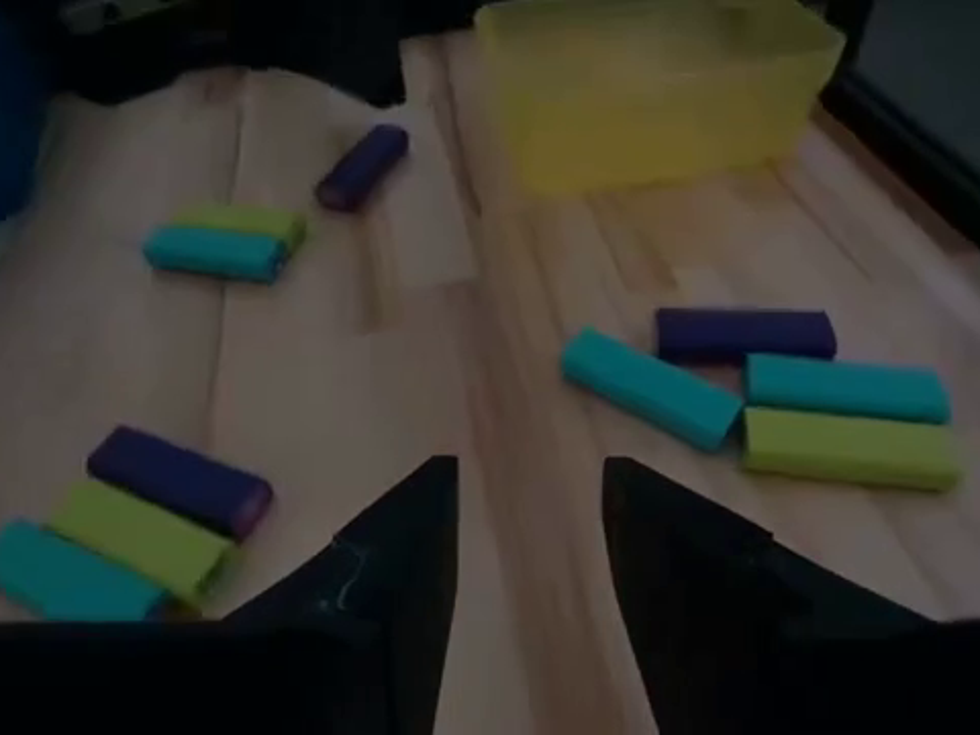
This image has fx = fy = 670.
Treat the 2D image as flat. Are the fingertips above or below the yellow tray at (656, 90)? Below
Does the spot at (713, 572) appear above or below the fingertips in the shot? Below
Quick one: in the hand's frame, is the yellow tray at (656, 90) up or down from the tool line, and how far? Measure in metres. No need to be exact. Up 0.07 metres
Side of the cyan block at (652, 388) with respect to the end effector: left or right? Right
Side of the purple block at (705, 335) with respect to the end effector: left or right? Right
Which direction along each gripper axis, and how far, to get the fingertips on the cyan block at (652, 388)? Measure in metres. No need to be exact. Right 0.06 metres, down 0.05 metres and forward 0.16 metres
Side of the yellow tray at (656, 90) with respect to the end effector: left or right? Right
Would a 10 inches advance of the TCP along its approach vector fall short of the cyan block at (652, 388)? No
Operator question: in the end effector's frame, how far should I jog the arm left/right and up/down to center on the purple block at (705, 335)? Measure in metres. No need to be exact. Right 0.09 metres and down 0.03 metres
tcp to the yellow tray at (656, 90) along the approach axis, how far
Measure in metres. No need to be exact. Approximately 0.28 metres
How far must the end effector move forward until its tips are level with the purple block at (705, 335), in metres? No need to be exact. Approximately 0.18 metres
